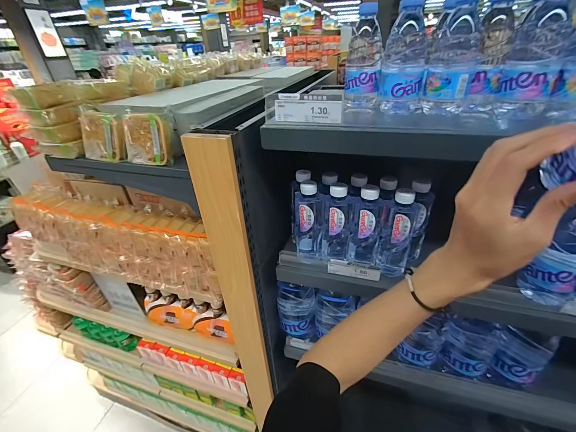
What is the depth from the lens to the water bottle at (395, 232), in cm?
51.4
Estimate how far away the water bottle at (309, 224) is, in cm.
55.1
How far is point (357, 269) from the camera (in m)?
0.534
